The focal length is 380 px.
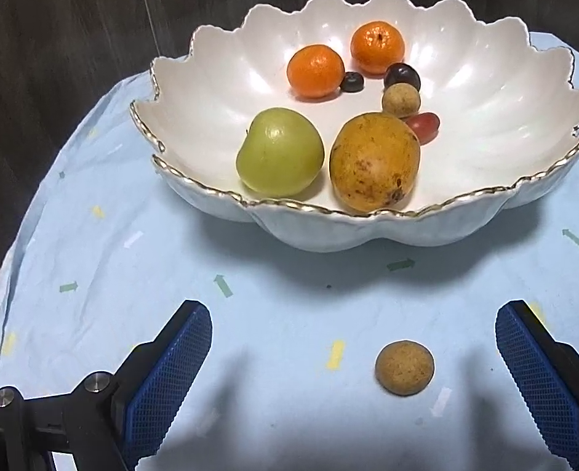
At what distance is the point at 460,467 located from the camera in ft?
0.371

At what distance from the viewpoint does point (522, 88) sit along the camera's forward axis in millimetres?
219

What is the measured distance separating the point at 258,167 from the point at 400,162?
0.072 meters

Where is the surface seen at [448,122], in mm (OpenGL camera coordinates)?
(112, 80, -245)

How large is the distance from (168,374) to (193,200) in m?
0.091

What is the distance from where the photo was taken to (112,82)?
17.11 inches

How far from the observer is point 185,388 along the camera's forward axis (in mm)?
98

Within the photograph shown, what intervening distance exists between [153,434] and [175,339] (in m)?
0.026

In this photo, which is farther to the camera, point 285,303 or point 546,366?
point 285,303

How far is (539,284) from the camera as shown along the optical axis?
0.156 meters

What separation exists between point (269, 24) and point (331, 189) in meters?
0.184

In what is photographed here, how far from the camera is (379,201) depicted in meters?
0.179

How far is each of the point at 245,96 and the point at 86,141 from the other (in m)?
0.153

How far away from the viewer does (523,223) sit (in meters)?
0.183

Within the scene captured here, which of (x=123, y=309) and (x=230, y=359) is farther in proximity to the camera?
(x=123, y=309)

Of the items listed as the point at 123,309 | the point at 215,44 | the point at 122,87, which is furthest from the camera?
the point at 122,87

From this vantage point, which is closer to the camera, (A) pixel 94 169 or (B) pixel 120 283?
(B) pixel 120 283

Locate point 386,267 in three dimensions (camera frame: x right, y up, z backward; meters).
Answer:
(0.047, -0.016, -0.183)

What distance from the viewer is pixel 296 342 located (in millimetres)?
164

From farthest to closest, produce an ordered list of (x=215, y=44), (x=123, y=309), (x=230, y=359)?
(x=215, y=44)
(x=123, y=309)
(x=230, y=359)

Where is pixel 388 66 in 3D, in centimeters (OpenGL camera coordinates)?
(7.9, 13.9, -28.2)

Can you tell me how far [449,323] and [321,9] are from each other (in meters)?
0.288

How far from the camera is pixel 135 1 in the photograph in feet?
1.251
